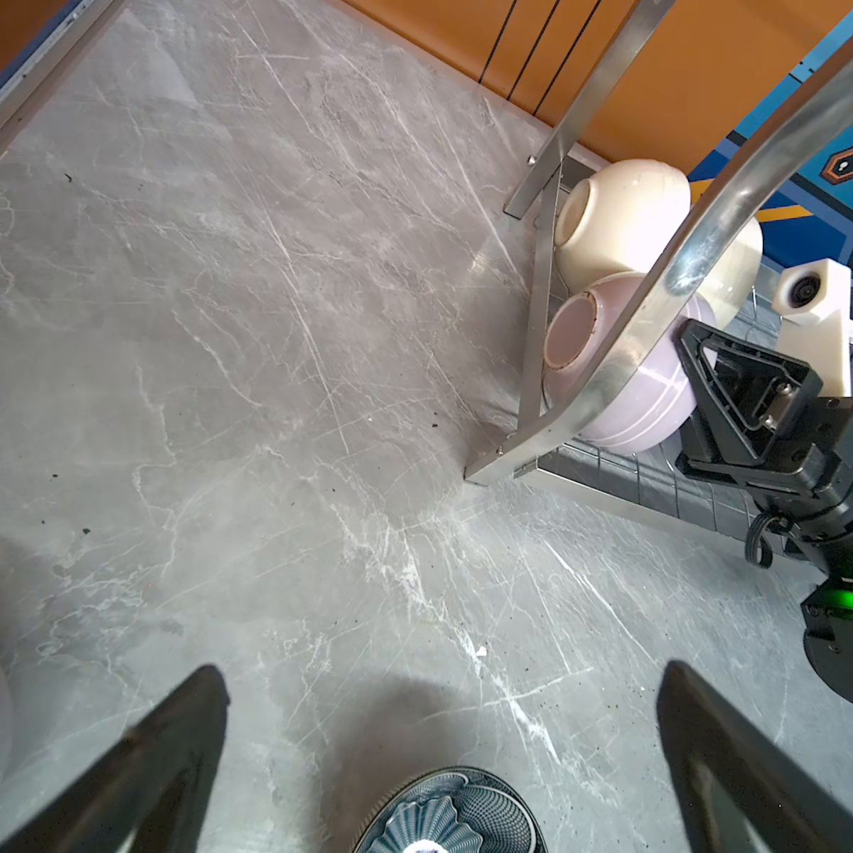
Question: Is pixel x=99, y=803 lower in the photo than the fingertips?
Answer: yes

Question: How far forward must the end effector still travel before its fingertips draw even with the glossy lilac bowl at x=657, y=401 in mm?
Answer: 195

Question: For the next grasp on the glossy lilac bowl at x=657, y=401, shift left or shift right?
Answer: right

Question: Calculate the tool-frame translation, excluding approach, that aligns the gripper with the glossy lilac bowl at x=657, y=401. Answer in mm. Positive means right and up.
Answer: [125, -31]

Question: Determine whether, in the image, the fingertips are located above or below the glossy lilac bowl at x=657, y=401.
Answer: below

